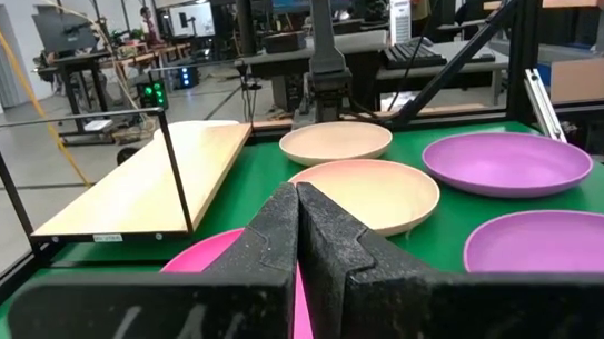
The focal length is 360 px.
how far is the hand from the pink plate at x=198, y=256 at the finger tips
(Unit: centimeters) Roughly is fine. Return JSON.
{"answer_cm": 30}

